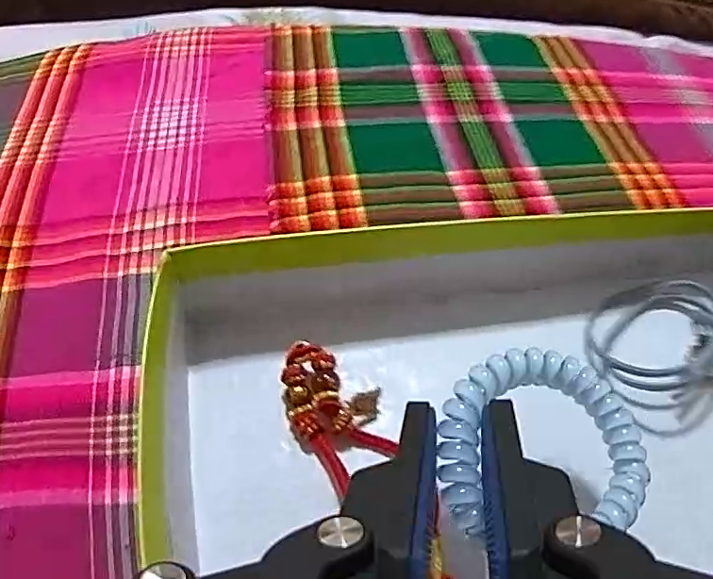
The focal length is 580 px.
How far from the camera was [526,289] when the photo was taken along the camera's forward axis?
0.183m

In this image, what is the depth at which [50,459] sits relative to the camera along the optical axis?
0.482 ft

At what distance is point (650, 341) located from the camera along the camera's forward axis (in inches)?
6.98

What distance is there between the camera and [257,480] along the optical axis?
148mm

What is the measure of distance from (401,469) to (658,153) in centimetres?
22.3

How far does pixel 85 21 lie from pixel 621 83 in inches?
14.42

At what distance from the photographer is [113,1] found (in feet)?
1.179

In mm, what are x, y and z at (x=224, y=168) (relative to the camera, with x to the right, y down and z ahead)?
(-52, -46, 218)

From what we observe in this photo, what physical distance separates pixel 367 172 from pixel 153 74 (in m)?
0.120

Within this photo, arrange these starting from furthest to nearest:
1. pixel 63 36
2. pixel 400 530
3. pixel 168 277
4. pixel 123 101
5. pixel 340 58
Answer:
pixel 63 36 → pixel 340 58 → pixel 123 101 → pixel 168 277 → pixel 400 530

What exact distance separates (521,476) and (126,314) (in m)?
0.136

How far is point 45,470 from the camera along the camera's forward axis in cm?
14.5

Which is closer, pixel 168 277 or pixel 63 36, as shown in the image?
pixel 168 277

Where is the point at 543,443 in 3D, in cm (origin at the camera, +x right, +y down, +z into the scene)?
(5.2, 4.5, 15.5)

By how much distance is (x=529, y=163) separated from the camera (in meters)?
0.231

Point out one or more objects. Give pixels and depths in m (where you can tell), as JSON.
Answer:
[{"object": "plaid cloth", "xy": [88, 187], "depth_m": 0.209}, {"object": "pale blue spiral hair tie", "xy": [540, 375]}]

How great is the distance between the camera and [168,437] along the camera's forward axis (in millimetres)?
135

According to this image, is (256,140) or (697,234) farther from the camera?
(256,140)
